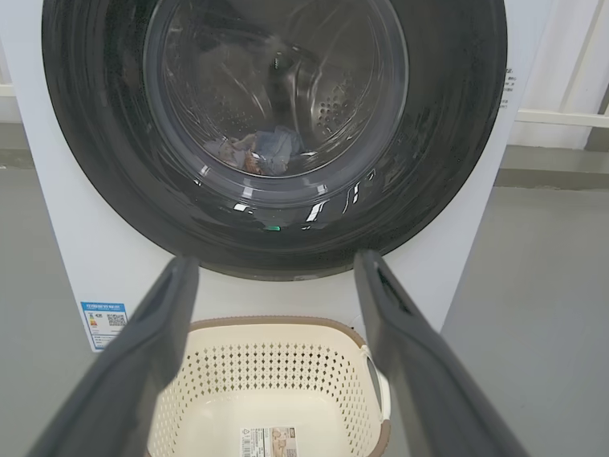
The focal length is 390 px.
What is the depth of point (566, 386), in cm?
64.1
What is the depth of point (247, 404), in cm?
59.6
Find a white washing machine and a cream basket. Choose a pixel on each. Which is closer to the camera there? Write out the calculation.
White washing machine: at (269, 61), depth ≈ 44.6 cm
Cream basket: at (276, 370), depth ≈ 60.7 cm
Depths: 44.6 < 60.7
Closer to the camera: white washing machine
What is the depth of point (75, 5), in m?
0.372
